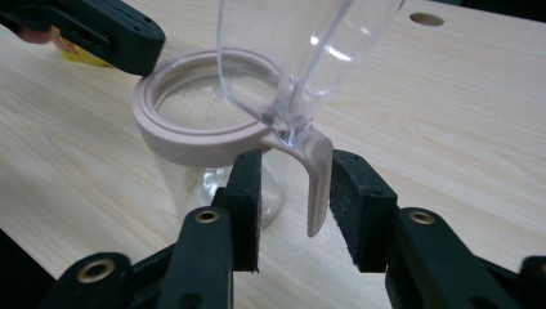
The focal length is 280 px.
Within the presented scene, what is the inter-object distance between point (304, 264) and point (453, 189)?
0.13 m

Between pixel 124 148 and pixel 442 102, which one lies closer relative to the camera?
pixel 124 148

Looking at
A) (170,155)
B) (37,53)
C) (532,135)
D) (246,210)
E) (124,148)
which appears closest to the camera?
(246,210)

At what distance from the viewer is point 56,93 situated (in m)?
0.29

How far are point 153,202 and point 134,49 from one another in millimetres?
116

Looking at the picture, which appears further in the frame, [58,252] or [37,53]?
[37,53]

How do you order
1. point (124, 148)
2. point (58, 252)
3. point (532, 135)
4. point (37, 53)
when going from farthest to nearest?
point (37, 53) → point (532, 135) → point (124, 148) → point (58, 252)

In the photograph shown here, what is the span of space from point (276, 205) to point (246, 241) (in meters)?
0.12

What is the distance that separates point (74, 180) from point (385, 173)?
0.796 feet

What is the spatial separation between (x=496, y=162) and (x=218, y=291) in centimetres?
27.2

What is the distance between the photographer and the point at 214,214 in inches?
2.77

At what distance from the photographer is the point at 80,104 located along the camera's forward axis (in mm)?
274

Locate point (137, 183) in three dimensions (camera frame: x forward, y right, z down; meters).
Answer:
(0.212, -0.103, 0.022)

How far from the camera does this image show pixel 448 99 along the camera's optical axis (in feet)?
0.95

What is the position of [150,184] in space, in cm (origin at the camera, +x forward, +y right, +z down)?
(21.1, -9.3, 2.3)

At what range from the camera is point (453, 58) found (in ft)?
1.14

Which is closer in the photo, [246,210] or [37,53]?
[246,210]

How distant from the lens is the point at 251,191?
0.244ft

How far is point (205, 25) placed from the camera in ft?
1.30

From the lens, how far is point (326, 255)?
0.583 ft

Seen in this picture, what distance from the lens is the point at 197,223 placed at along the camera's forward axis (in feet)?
0.22

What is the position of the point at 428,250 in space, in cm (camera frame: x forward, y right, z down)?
(5.7, 3.2, 2.0)

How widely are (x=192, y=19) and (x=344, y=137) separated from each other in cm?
30.1
